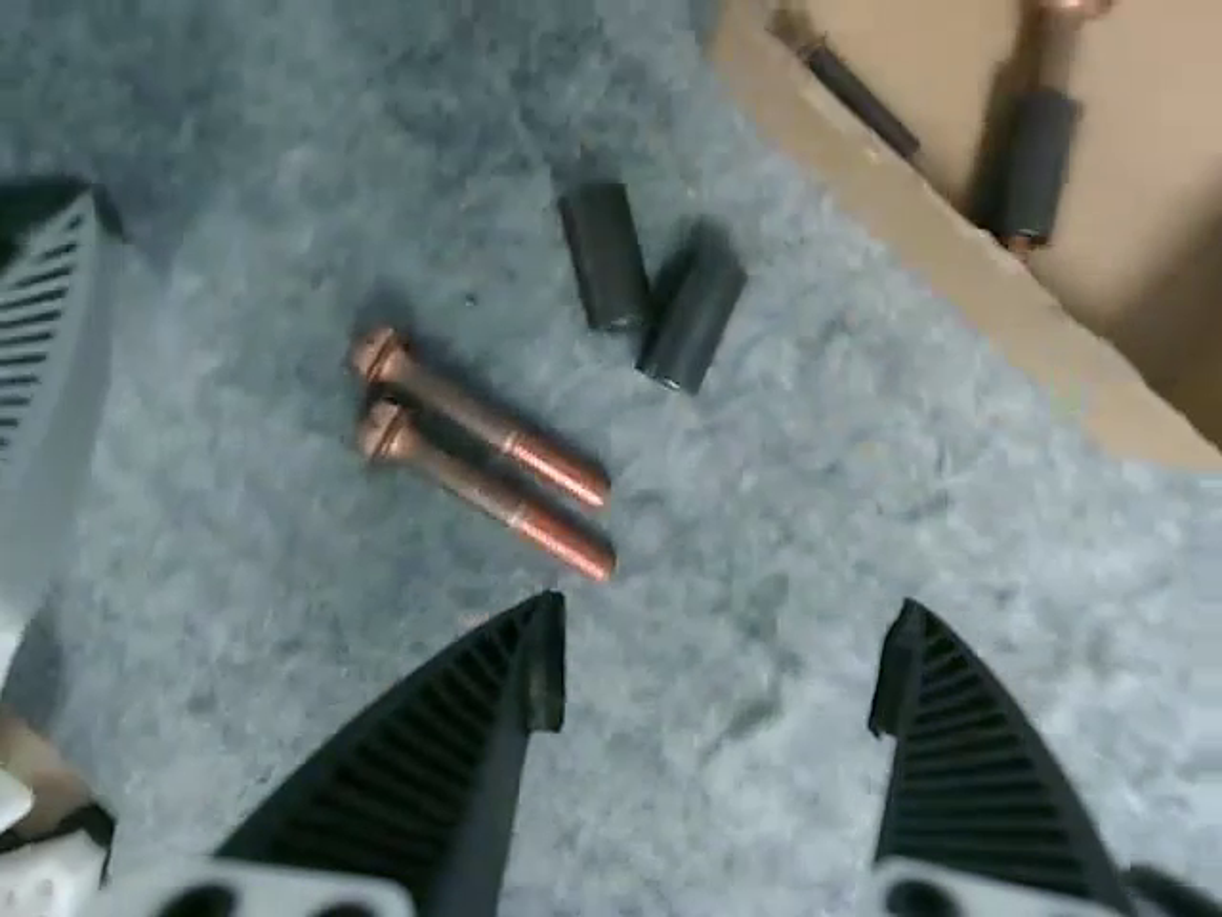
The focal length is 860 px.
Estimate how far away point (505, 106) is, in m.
0.217
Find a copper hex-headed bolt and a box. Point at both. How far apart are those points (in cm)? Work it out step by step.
Copper hex-headed bolt: pixel (388, 438), depth ≈ 21.4 cm
Box: pixel (1110, 319), depth ≈ 21.9 cm
Gap across the image ≈ 18.4 cm
Depth gap = 21.9 - 21.4 = 0.5 cm
Total distance = √(gap across the image² + depth gap²) = √(18.4² + 0.5²) = 18.4 cm
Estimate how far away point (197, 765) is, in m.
0.231
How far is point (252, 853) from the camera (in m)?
0.072
